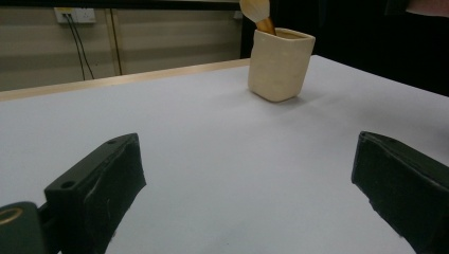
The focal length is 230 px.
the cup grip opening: 9.9 cm
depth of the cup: 36.2 cm
